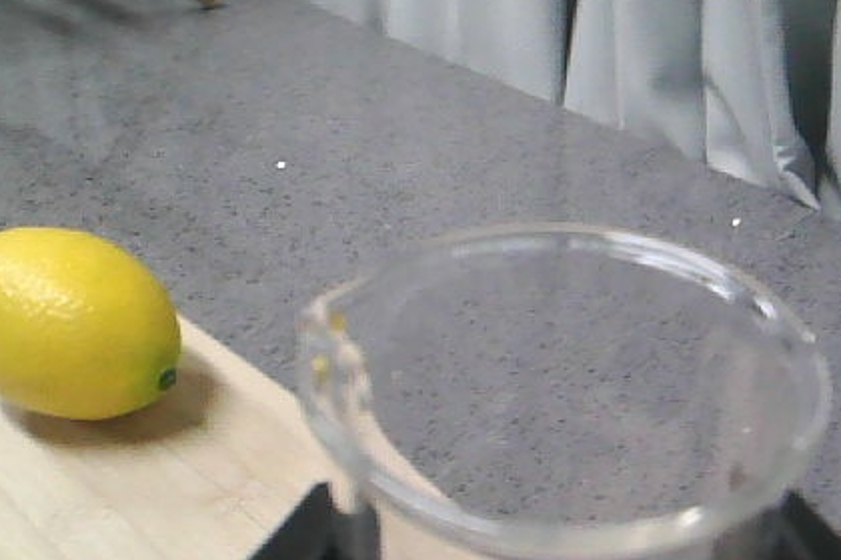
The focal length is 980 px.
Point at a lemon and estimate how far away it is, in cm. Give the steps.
Position in the image: (63, 325)
Opposite edges: (44, 412), (72, 230)
Size in pixels = sqrt((72 - 44)^2 + (412 - 230)^2) = 184 px
Real size: about 6.4 cm
Depth = focal length * real size / size in pixels = 980 * 6.4 / 184 = 34.1 cm
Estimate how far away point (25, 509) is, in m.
0.324
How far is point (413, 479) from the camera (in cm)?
10.2
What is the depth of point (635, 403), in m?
0.106
